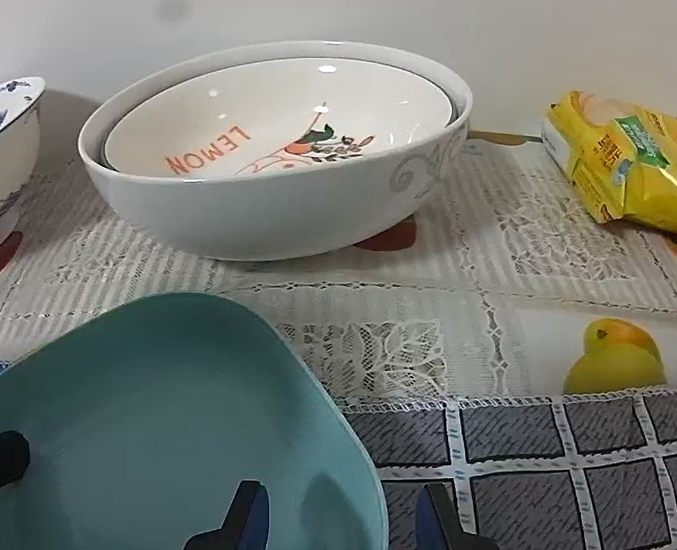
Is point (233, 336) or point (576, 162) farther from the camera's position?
point (576, 162)

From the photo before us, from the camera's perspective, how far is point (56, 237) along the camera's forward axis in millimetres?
261

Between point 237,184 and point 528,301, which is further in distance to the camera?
point 528,301

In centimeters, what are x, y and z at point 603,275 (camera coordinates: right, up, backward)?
(13.8, 0.5, -22.5)

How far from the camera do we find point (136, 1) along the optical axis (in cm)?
28.1

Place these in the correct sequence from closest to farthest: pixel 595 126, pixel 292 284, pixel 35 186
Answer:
pixel 292 284 → pixel 595 126 → pixel 35 186

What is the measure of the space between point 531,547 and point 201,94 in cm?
30.1

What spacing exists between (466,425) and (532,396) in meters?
0.030

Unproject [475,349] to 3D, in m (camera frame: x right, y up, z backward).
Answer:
(0.054, -0.028, -0.181)

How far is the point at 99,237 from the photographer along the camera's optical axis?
25.6cm

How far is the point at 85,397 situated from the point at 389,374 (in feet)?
0.383

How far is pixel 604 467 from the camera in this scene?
141mm

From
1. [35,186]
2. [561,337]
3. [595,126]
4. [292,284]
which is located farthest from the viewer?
[35,186]

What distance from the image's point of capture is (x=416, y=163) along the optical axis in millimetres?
179

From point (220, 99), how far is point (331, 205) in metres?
0.167

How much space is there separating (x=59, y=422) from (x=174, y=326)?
0.060 m

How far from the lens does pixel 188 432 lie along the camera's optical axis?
15.3 centimetres

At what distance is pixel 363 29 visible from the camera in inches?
12.09

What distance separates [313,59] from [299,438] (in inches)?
9.92

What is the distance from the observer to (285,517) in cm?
13.0

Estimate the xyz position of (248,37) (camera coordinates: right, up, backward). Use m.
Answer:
(-0.062, 0.173, -0.308)

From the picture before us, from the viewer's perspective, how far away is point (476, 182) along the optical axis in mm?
286
